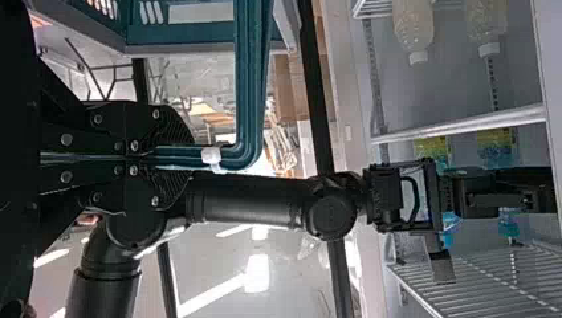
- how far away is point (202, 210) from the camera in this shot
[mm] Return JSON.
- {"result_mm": 375}
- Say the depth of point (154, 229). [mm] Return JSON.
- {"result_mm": 343}
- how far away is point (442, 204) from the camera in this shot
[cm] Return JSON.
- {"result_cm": 39.7}
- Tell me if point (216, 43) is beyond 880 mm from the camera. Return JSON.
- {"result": false}
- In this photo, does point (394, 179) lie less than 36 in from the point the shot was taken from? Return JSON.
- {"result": true}
